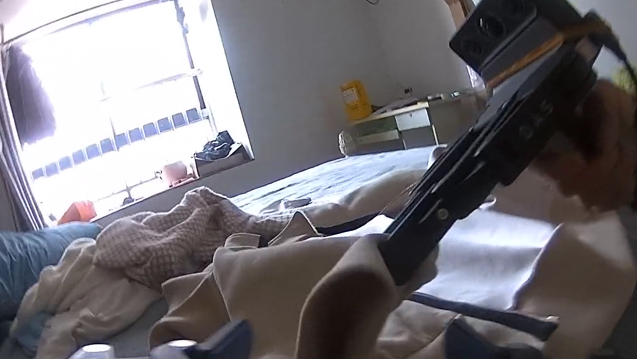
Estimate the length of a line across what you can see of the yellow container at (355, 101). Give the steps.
Actual size ~ 27.8 cm
Opposite edges: (349, 81), (362, 120)
Size in pixels = sqrt((362 - 349)**2 + (120 - 81)**2) = 41 px
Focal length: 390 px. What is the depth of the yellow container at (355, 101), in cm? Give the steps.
Depth = focal length * actual size / size in pixels = 390 * 27.8 / 41 = 264.4 cm
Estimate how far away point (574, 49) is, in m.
0.14
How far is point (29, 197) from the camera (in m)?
1.65
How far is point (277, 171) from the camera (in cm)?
249.7
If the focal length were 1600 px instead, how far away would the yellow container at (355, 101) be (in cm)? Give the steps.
Depth = focal length * actual size / size in pixels = 1600 * 27.8 / 41 = 1084.9 cm
